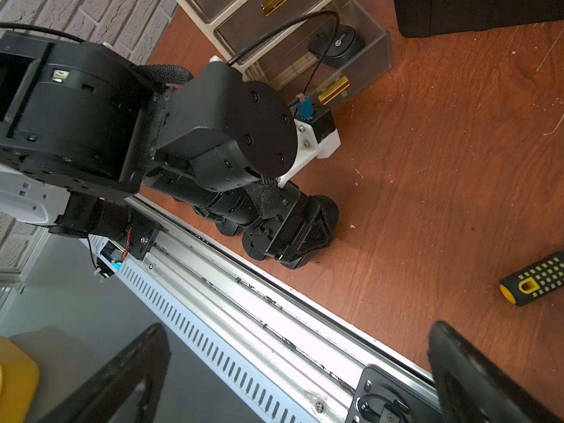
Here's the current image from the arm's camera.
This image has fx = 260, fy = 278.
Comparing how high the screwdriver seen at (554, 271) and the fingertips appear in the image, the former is higher.
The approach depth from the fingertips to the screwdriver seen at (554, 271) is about 12.5cm.
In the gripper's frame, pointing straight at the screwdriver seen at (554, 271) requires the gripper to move down.
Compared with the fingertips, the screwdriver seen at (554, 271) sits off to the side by 23.3cm right.
